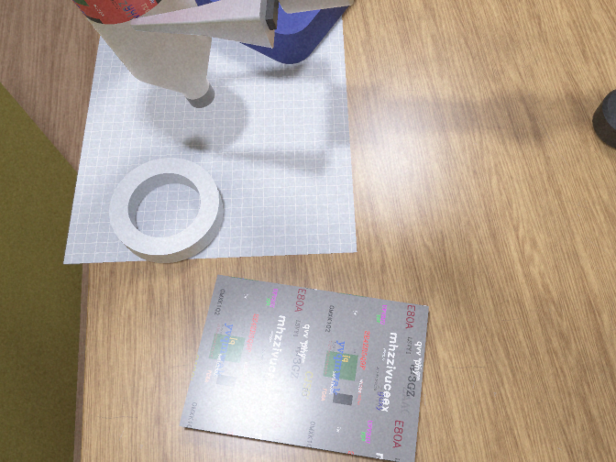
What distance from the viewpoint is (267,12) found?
42.2cm

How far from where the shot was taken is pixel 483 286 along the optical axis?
57.3 centimetres

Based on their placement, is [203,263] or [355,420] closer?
[355,420]

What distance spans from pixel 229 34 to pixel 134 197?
0.249 metres

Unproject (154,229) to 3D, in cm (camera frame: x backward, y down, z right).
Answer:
(-61.5, -0.1, -16.6)

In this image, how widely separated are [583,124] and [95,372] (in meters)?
0.606

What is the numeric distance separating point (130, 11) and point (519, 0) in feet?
1.716

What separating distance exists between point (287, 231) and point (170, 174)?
14.1cm

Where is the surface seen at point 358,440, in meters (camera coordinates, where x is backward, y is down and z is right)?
(-0.504, 0.191, 0.046)

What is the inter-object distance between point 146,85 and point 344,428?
46.4 cm

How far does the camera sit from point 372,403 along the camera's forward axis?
516 mm

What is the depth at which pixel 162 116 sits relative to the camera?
0.674 m

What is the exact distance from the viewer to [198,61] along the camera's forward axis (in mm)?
527

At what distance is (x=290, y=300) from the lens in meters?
0.560

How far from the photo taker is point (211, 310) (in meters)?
0.560

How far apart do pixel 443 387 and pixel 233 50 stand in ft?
1.559

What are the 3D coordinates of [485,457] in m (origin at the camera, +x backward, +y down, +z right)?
(-0.508, 0.211, 0.165)

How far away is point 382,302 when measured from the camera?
0.555 m

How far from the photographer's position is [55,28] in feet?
5.257
